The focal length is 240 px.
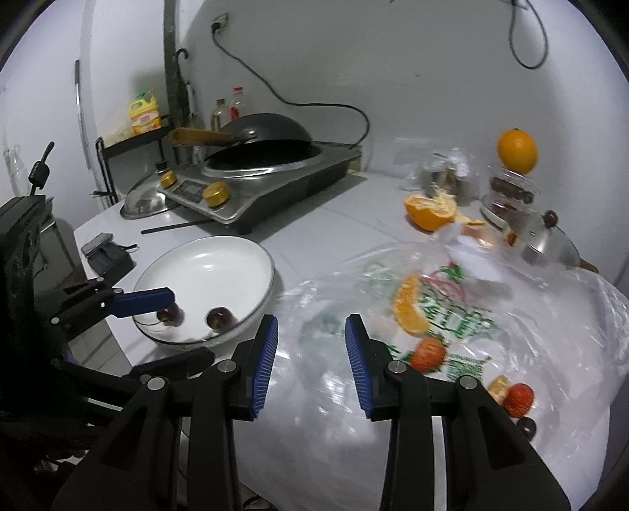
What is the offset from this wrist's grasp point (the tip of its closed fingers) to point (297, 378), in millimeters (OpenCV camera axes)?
(-13, 71, 66)

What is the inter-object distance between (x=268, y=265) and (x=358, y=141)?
1.538 feet

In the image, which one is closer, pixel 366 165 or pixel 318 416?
pixel 318 416

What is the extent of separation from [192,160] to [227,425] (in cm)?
120.2

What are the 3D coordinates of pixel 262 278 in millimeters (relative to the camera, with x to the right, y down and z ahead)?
(-56, 24, 276)

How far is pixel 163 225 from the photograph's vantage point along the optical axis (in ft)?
1.492

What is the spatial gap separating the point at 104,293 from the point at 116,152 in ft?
3.116

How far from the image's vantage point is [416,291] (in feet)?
0.753

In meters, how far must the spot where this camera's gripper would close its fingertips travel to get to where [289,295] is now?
0.148

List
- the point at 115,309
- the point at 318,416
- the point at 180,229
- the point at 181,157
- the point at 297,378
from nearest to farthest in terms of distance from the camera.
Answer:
1. the point at 115,309
2. the point at 318,416
3. the point at 297,378
4. the point at 180,229
5. the point at 181,157

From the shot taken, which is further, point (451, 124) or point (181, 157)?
point (181, 157)

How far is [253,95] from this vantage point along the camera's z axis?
2.327 ft

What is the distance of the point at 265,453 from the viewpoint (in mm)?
139

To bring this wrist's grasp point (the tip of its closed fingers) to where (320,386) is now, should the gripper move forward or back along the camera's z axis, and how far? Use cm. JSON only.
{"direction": "forward", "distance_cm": 6.1}

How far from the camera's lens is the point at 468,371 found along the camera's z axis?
183mm

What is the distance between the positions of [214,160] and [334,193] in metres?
0.284

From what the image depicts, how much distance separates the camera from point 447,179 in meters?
0.442

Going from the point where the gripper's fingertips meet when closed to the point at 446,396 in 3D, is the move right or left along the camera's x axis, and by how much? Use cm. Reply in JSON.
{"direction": "right", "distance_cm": 4.5}

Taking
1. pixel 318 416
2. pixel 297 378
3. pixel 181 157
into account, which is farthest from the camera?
pixel 181 157

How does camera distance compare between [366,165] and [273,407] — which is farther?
[366,165]

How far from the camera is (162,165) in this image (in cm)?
56.9

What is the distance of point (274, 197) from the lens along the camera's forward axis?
382 millimetres

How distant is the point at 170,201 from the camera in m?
0.544

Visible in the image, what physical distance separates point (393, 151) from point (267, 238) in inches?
17.41

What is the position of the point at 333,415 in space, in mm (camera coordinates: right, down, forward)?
(18, 130, 168)

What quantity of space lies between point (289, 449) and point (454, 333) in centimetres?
20.1

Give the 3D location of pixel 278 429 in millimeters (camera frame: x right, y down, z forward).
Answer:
(-27, 138, 157)
